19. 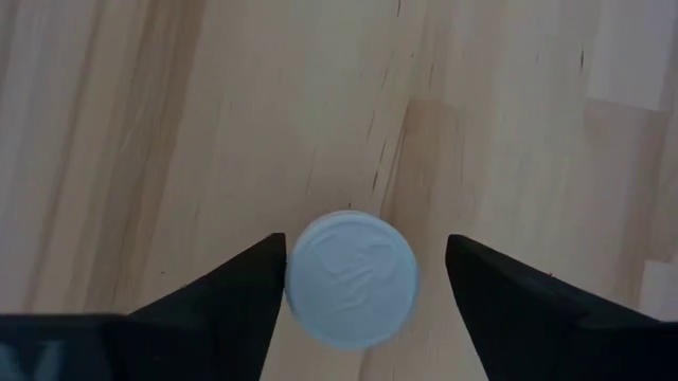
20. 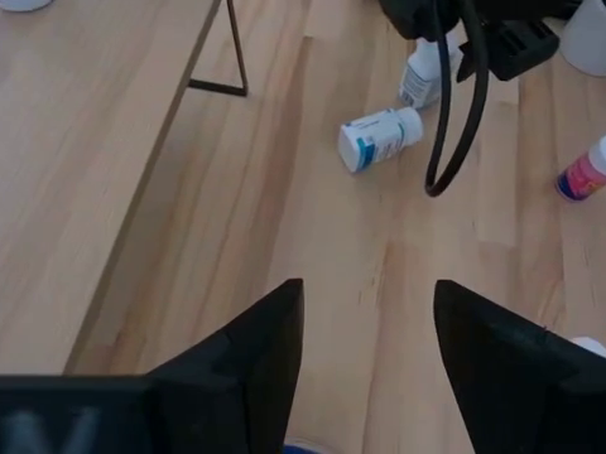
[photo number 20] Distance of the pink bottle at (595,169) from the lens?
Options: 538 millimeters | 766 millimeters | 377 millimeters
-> 377 millimeters
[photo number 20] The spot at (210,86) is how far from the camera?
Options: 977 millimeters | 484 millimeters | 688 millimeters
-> 484 millimeters
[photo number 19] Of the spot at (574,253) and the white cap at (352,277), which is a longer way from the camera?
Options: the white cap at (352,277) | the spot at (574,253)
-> the spot at (574,253)
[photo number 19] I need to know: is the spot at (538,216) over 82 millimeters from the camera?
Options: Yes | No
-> Yes
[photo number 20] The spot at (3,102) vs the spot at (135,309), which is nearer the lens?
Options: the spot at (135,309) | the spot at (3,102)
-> the spot at (3,102)
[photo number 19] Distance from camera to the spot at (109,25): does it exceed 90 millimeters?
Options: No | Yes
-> Yes
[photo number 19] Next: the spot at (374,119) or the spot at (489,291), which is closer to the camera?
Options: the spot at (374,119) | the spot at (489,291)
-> the spot at (489,291)
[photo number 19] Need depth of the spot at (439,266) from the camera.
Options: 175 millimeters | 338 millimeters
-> 175 millimeters
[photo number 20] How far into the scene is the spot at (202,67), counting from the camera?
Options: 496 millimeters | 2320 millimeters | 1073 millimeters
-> 496 millimeters
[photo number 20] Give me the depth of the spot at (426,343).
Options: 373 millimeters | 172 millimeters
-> 373 millimeters
